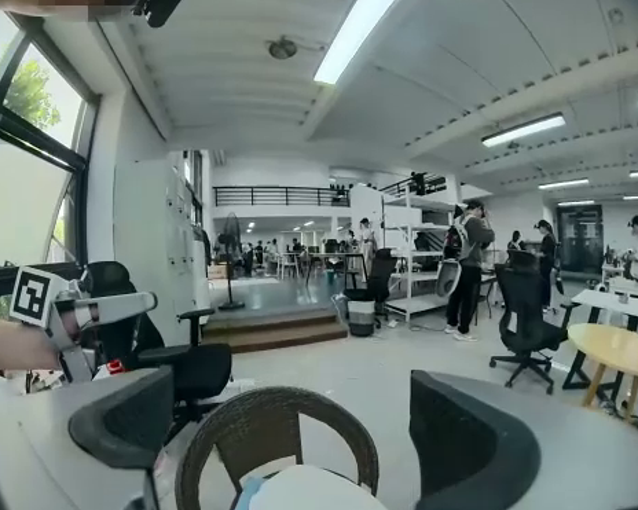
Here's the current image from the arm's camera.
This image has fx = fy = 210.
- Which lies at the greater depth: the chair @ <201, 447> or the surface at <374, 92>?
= surface at <374, 92>
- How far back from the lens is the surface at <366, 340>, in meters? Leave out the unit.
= 2.428
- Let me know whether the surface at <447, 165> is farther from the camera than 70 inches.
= Yes
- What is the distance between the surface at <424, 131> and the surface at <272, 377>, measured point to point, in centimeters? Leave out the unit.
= 387.3
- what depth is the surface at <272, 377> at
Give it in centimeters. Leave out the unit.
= 162.0
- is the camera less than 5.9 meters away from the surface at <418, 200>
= Yes
